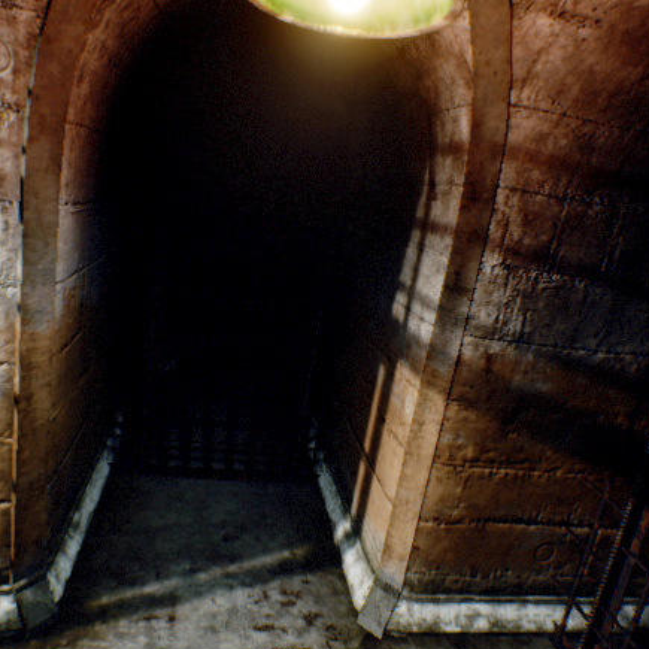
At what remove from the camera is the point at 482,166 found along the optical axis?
2062 millimetres

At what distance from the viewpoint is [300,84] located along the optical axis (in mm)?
3918

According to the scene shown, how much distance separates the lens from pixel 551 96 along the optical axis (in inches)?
74.6

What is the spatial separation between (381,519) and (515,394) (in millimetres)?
1002

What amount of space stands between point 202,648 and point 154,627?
26 centimetres

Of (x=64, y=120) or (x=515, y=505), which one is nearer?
(x=64, y=120)

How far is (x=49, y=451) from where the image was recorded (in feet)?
7.12

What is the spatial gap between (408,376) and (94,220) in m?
1.84

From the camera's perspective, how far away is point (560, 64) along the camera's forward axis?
1805 mm

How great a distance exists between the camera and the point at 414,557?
260 cm

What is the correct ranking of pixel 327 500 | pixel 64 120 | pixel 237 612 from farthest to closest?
pixel 327 500
pixel 237 612
pixel 64 120

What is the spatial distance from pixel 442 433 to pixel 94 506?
2163mm

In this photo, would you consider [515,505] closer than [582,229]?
No

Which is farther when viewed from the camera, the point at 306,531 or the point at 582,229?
the point at 306,531

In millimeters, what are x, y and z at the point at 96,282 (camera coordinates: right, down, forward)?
(-1302, -241, 2607)

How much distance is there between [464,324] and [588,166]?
0.84m

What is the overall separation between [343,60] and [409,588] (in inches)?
119

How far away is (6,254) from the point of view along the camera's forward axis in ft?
5.76

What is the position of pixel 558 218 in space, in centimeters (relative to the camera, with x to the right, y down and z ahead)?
(103, -48, 218)

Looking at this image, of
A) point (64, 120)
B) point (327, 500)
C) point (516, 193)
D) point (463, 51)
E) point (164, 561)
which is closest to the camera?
point (64, 120)

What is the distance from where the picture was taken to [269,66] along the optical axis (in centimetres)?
375

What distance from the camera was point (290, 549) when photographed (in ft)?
9.88

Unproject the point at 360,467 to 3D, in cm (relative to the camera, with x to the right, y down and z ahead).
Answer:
(21, 90, 311)
